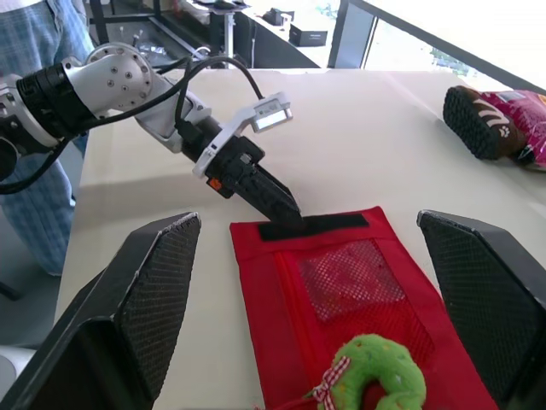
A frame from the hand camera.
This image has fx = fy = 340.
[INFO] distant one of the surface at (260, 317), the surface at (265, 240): The surface at (265, 240)
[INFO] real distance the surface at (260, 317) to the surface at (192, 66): 24.7 cm
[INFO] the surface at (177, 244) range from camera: 8.5 cm
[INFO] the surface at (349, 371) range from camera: 21.6 cm
